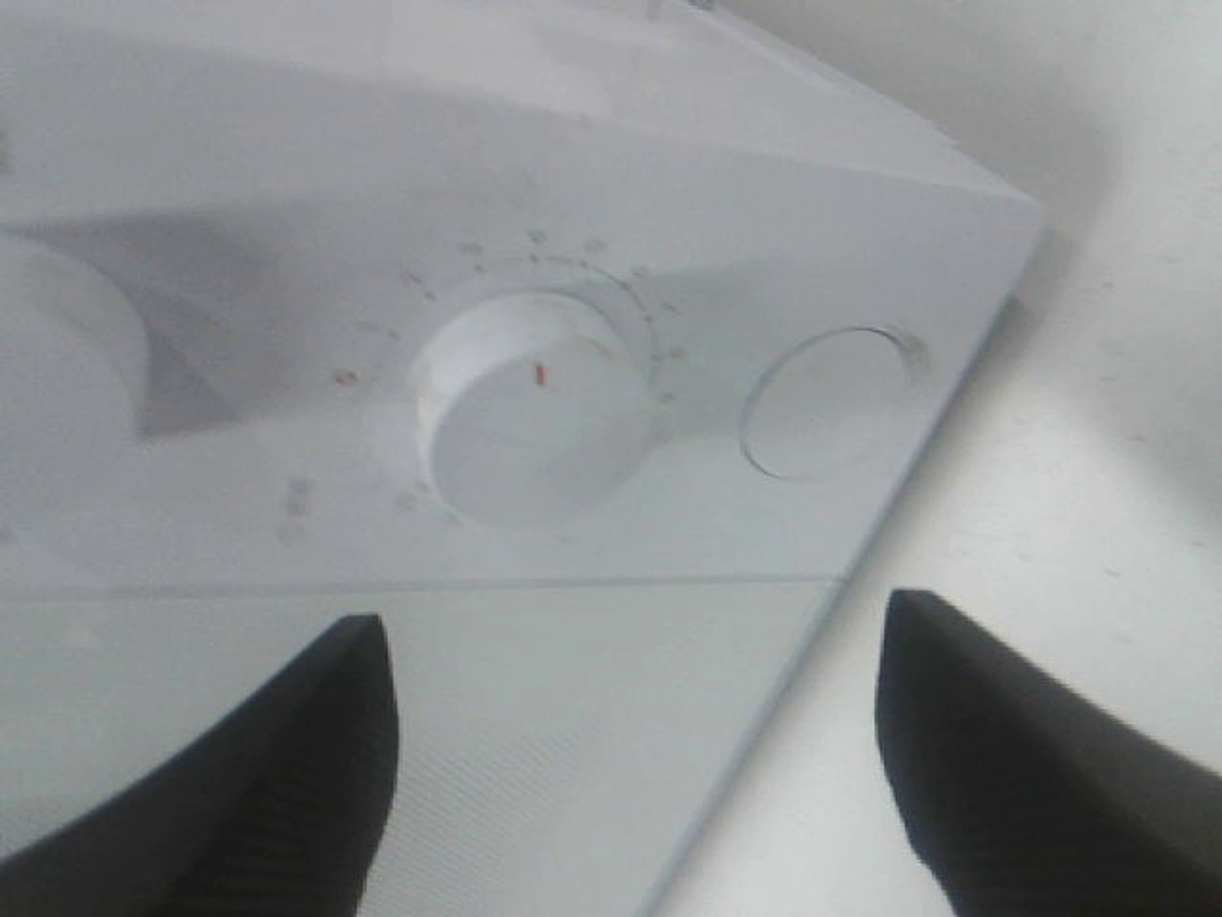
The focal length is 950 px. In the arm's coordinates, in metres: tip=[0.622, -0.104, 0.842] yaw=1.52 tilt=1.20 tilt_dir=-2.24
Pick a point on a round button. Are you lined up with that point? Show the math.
Round button: pixel (835, 402)
Spot straight below the gripper: (1154, 661)
Offset right in the picture: about -0.031 m
Offset up in the picture: about 0.049 m
Picture right, in the arm's axes = (cos(yaw), sin(yaw)) = (cos(1.52), sin(1.52)) = (0.051, 0.999)
Picture up, in the arm's axes = (-sin(yaw), cos(yaw)) = (-0.999, 0.051)
Move = offset right * picture right + offset up * picture up = -0.031 * (0.051, 0.999) + 0.049 * (-0.999, 0.051) = (-0.051, -0.028) m
Target = tip + move = (0.622, -0.104) + (-0.051, -0.028) = (0.571, -0.132) m
Distance to move = sqrt((-0.051)^2 + (-0.028)^2) = 0.058 m
Lined up (within 0.02 m)? 0.058 >= 0.02, so no
